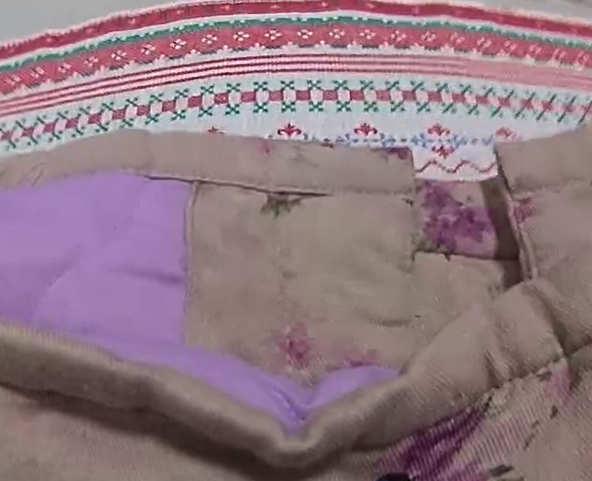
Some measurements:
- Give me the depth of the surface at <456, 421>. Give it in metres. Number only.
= 0.110
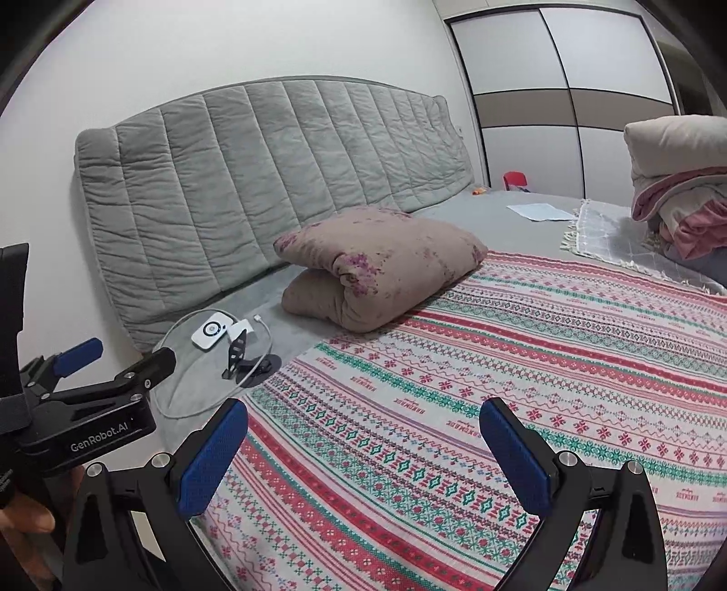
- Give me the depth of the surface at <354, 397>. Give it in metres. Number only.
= 0.329
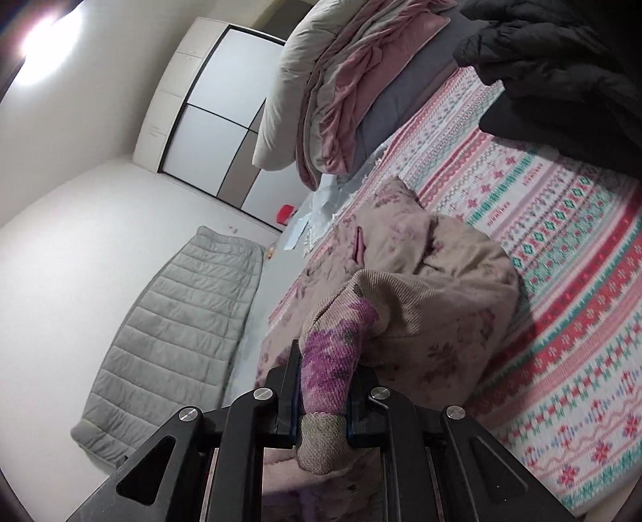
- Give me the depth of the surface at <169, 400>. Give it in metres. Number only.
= 0.807
